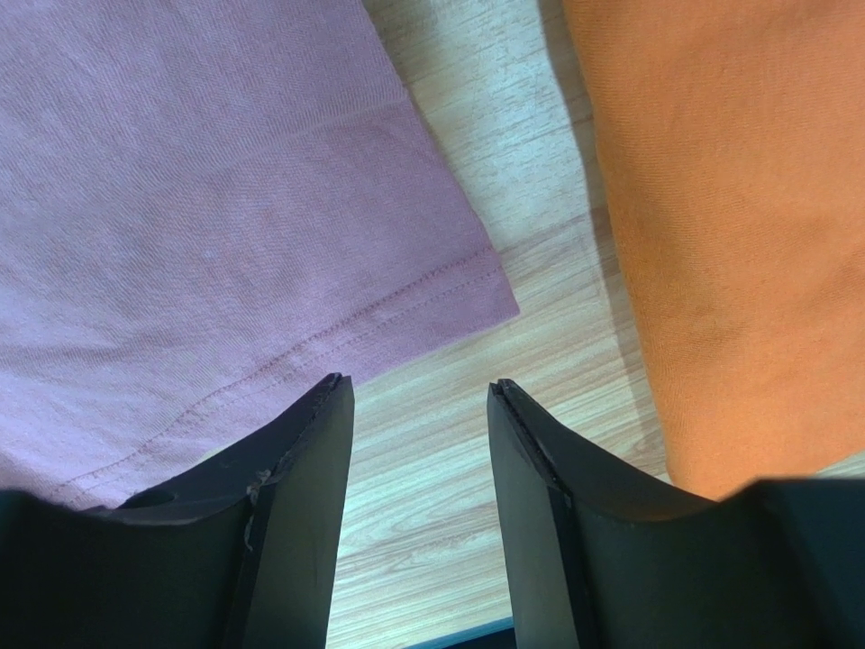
### How far is it, along the gripper's heading, from the fingertips to the pink cloth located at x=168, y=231?
0.9 inches.

### left/right distance from the fingertips to the pink cloth
2.3 inches to the left.

